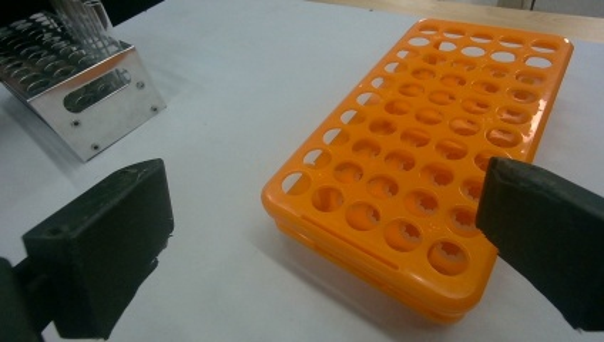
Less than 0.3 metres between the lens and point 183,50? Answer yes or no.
no
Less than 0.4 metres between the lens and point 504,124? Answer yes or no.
yes
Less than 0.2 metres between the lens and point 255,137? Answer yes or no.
no
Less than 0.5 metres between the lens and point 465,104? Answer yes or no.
yes
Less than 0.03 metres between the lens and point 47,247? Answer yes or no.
no
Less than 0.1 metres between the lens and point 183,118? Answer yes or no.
no
